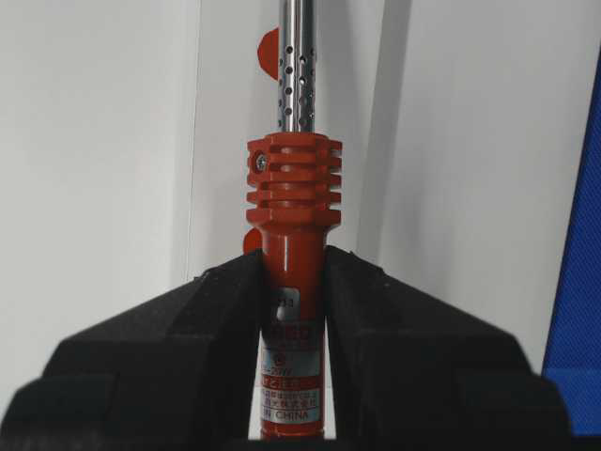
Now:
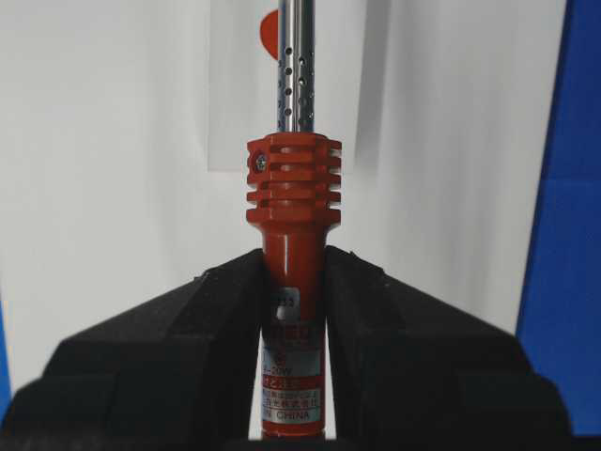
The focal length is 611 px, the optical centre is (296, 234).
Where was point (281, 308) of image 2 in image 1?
moved
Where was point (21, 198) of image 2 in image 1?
out of view
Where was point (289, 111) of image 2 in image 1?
moved
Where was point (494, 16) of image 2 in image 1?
[501, 206]
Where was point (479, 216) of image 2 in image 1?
hidden
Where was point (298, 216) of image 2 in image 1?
moved
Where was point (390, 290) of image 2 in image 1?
on the gripper
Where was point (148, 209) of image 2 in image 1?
hidden
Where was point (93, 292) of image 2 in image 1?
out of view
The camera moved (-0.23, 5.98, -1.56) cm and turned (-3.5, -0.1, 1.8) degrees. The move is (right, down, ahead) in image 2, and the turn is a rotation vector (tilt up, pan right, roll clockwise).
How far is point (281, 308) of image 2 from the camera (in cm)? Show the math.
In image 1: it moved, so can't triangulate
Estimated depth ≈ 14.9 cm
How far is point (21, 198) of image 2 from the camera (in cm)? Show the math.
In image 1: out of view, so can't triangulate
Estimated depth ≈ 23.6 cm
